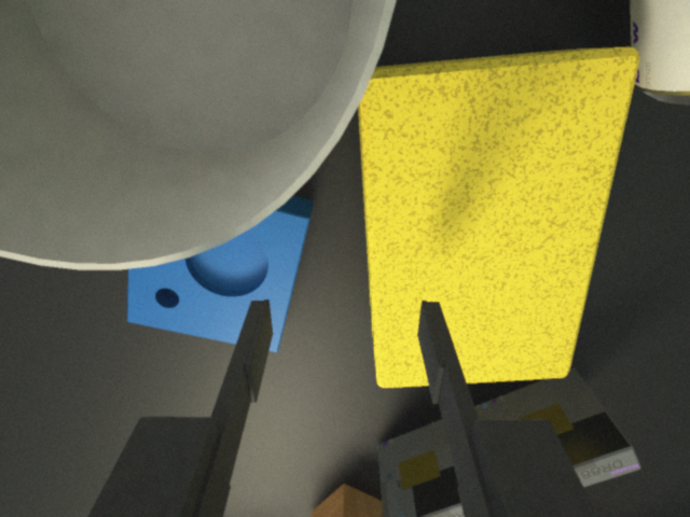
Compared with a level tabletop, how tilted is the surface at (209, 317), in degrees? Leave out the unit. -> 0
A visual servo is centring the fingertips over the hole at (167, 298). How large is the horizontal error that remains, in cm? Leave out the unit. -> 7.2
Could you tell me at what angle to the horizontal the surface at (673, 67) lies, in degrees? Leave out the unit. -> 83
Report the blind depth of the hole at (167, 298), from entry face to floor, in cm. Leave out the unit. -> 0.9
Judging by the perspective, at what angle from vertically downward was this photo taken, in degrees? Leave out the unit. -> 27
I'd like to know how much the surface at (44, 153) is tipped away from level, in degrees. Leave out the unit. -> 87
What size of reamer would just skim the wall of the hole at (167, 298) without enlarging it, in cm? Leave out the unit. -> 0.9
